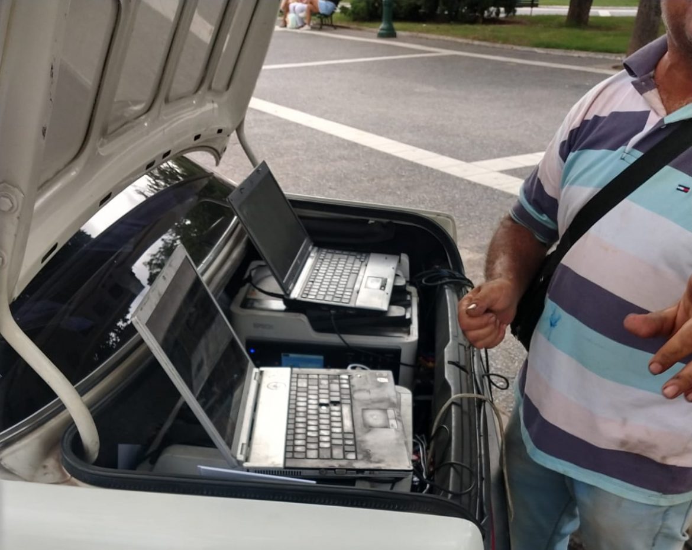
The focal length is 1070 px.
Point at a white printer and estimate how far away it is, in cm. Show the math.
Location: (326, 330)
Edges: (230, 318), (416, 341)
Size in the image = √((416 - 230)² + (341 - 318)²) = 187 px
Real size ≈ 36.2 cm
Distance = focal length × real size / size in the image = 1070 × 36.2 / 187 = 207.1 cm
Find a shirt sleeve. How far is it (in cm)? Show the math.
Location: (550, 174)
Edges: (530, 230), (607, 79)
Size in the image = √((607 - 530)² + (230 - 79)²) = 169 px
Real size ≈ 29.3 cm
Distance = focal length × real size / size in the image = 1070 × 29.3 / 169 = 185.5 cm
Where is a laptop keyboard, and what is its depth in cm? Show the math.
Location: (320, 418)
Edges: (317, 374), (322, 459)
Size in the image = √((322 - 317)² + (459 - 374)²) = 85 px
Real size ≈ 14.0 cm
Distance = focal length × real size / size in the image = 1070 × 14.0 / 85 = 176.2 cm
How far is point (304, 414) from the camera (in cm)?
176.1
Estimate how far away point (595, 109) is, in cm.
173.0
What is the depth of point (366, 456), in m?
1.662
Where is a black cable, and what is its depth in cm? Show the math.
Location: (357, 349)
Edges: (329, 318), (414, 367)
Size in the image = √((414 - 329)² + (367 - 318)²) = 98 px
Real size ≈ 18.8 cm
Distance = focal length × real size / size in the image = 1070 × 18.8 / 98 = 205.3 cm
